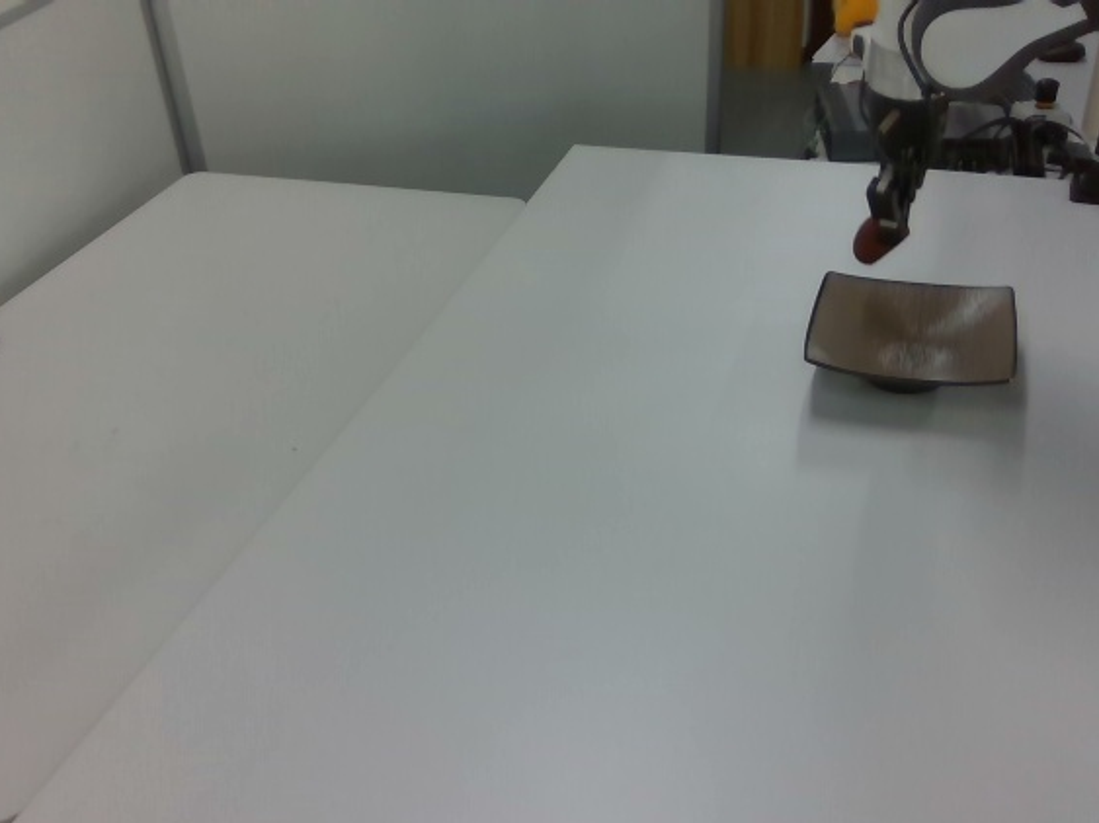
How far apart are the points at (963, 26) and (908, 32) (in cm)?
13.2
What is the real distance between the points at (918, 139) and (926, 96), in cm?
5.0
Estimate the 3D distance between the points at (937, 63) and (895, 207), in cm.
23.8
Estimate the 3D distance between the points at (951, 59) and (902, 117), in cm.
17.3
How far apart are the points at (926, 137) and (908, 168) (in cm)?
4.4
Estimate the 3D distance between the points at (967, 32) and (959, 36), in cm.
0.7
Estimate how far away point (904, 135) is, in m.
1.194
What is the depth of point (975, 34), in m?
0.991
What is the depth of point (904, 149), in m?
1.204
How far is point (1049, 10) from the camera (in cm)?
95.4
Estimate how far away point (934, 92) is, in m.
1.145
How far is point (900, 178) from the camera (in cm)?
123.5
